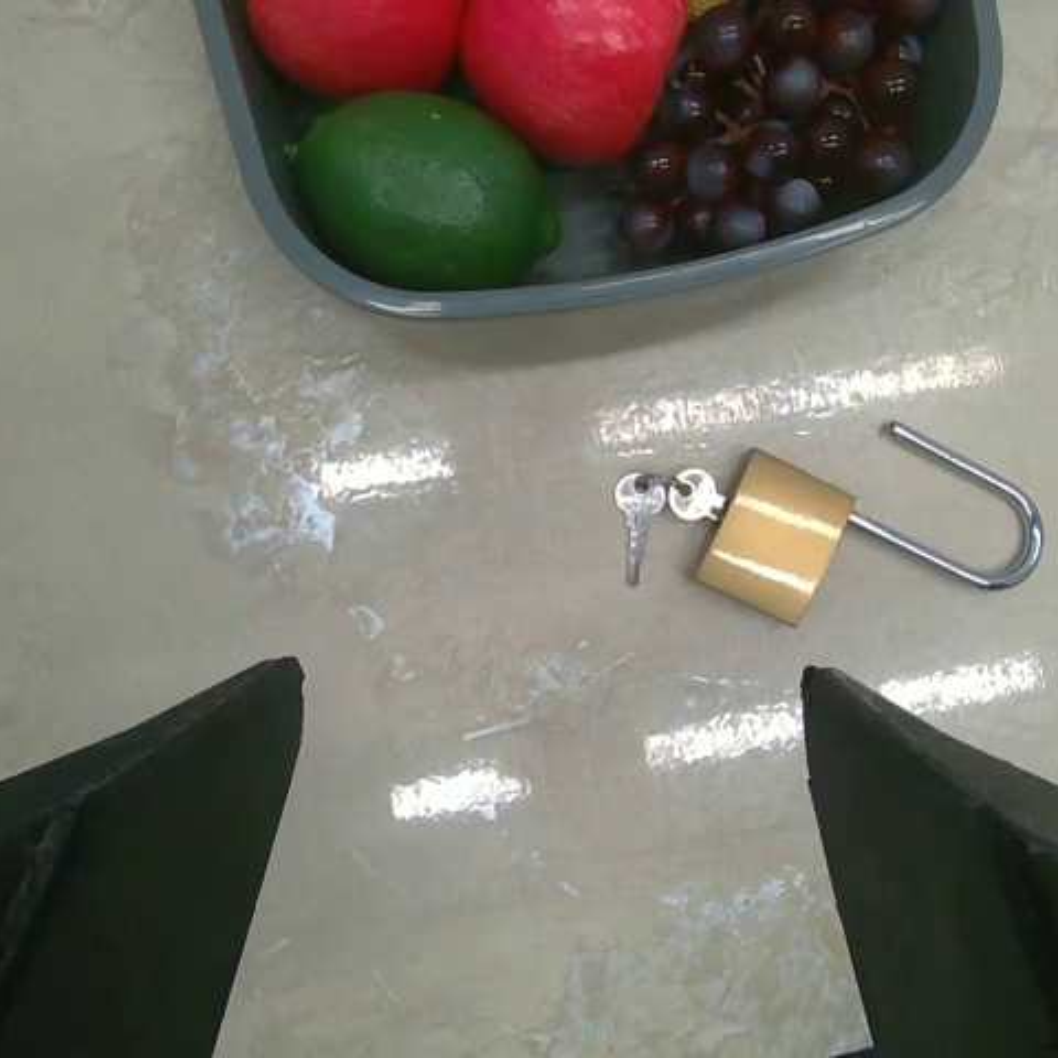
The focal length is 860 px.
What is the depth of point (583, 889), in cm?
33.7
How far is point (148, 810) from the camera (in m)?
0.095
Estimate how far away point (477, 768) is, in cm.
33.5
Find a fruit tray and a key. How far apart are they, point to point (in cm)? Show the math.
Fruit tray: at (962, 131), depth ~ 28.2 cm
Key: at (642, 494), depth ~ 33.5 cm
Gap in the image plane ~ 15.7 cm
Depth gap = 33.5 - 28.2 = 5.3 cm
Straight-line distance = sqrt(gap in the image plane**2 + depth gap**2) = sqrt(15.7**2 + 5.3**2) = 16.6 cm
